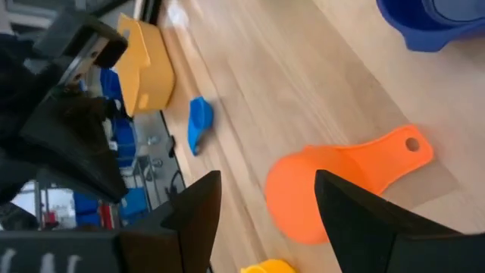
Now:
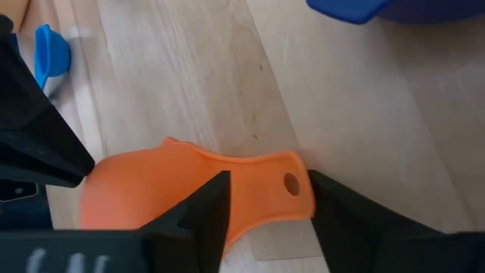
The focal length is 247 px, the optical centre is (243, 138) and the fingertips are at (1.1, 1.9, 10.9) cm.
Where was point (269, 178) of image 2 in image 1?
[393, 146]
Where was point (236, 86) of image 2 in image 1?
[355, 101]
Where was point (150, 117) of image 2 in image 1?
[288, 137]
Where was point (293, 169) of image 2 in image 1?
[412, 134]
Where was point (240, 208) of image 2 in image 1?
[377, 174]
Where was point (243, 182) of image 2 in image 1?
[376, 156]
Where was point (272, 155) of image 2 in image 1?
[394, 131]
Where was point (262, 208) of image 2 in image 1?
[394, 168]
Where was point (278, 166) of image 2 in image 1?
[400, 136]
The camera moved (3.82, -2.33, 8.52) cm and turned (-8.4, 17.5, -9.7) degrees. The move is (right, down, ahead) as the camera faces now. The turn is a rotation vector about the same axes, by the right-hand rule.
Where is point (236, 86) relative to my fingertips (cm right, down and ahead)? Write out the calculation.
Same point in image 1: (355, 101)
Lens distortion: small
With the camera's turn undone = (355, 101) rotated by (8.4, -17.5, 9.7) degrees = (282, 80)
Parallax in x = 282 - 236 = 46 px
Pixels from centre = 282 - 243 = 39 px
Depth = (focal length · move right - pixels from centre · move ahead) / parallax = (247 · 3.82 - 39 · 8.52) / 46 = (943.54 - 332.28) / 46 = 611.26 / 46 = 13.3 cm
Right of the camera = (x - centre x) · depth / focal length = (236 - 243) · 13.3 / 247 = -0.4 cm
Down from the camera = (y - centre y) · depth / focal length = (86 - 138) · 13.3 / 247 = -2.8 cm
Offset = (right, down, depth) - fingertips = (-0.4, -2.8, 13.3) - (1.1, 1.9, 10.9) = (-1.5, -4.7, 2.4) cm
Between the fingers? no
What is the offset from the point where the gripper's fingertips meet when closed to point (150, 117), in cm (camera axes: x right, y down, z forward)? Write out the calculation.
Same point in image 1: (288, 137)
Lens distortion: small
With the camera's turn undone = (288, 137) rotated by (8.4, -17.5, 9.7) degrees = (215, 102)
Parallax in x = 215 - 150 = 65 px
Pixels from centre = 215 - 243 = -28 px
Depth = (focal length · move right - pixels from centre · move ahead) / parallax = (247 · 3.82 - (-28) · 8.52) / 65 = (943.54 - (-238.56)) / 65 = 1182.1 / 65 = 18.2 cm
Right of the camera = (x - centre x) · depth / focal length = (150 - 243) · 18.2 / 247 = -6.9 cm
Down from the camera = (y - centre y) · depth / focal length = (117 - 138) · 18.2 / 247 = -1.5 cm
Offset = (right, down, depth) - fingertips = (-6.9, -1.5, 18.2) - (1.1, 1.9, 10.9) = (-8.0, -3.4, 7.3) cm
Between the fingers? no
